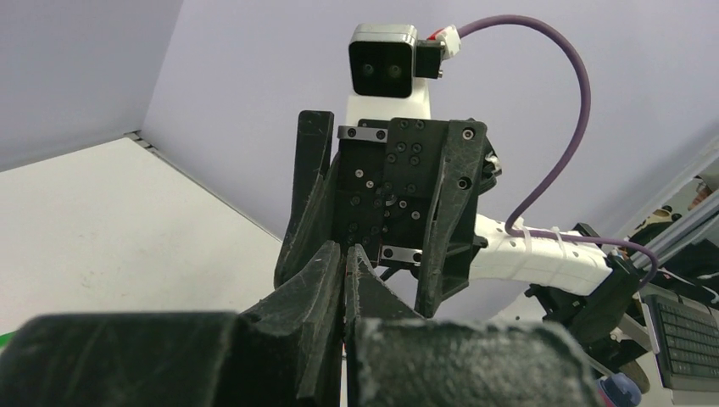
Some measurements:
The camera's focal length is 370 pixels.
Between the spot at pixel (594, 249) and the spot at pixel (677, 33), the one lying at greater depth is the spot at pixel (677, 33).
The estimated distance from the spot at pixel (174, 149) to the spot at pixel (619, 52) is 0.957 m.
Between the spot at pixel (594, 249) and the spot at pixel (677, 33), the distance is 0.494 m.
Depth-wise, of the spot at pixel (684, 38) and the spot at pixel (174, 149), the nearer is the spot at pixel (684, 38).
The estimated depth of the spot at pixel (289, 80) from the camera is 0.758 m.
From the lens, the spot at pixel (509, 290) is about 0.814 m away.
The camera depth at the spot at pixel (619, 52) is 0.653 m.
